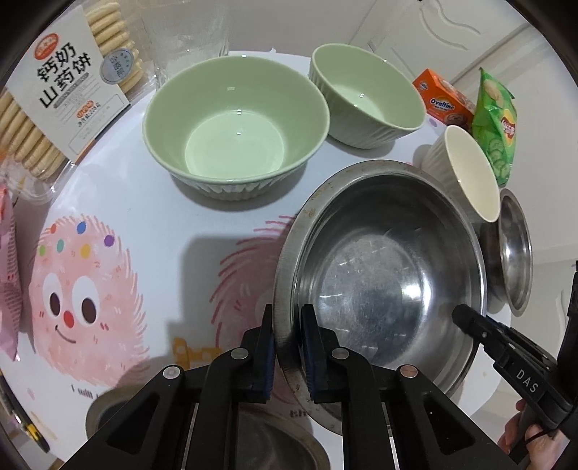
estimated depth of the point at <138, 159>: 14.9cm
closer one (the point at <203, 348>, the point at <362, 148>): the point at <203, 348>
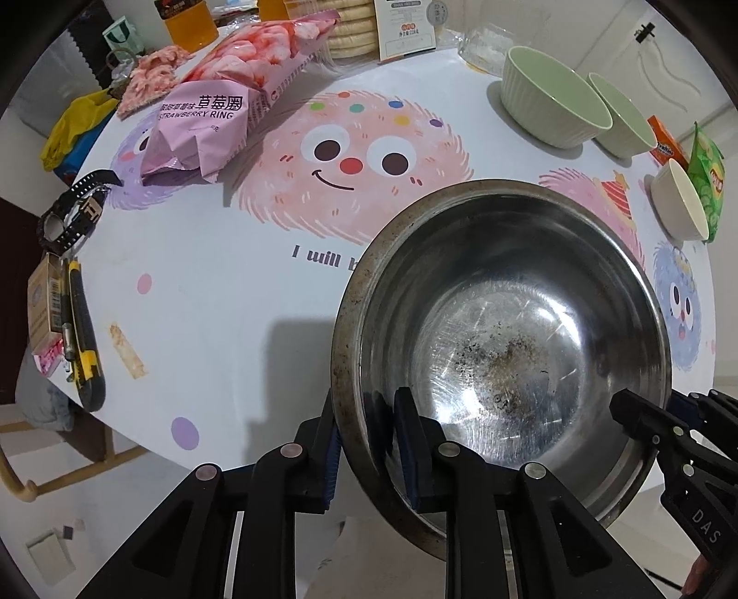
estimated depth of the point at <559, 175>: 19.5cm
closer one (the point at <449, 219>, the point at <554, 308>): the point at <449, 219>
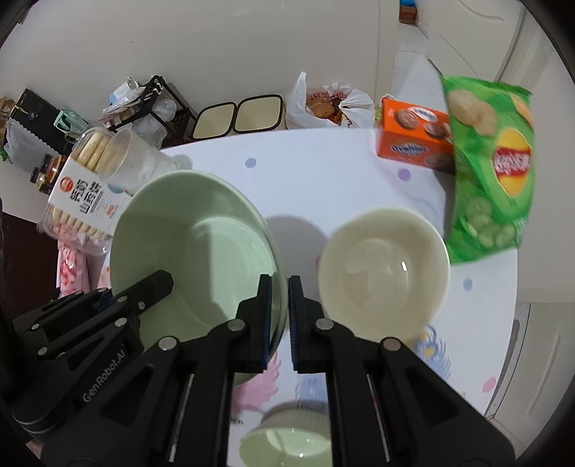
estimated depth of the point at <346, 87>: 76.7cm
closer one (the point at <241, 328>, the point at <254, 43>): the point at <241, 328>
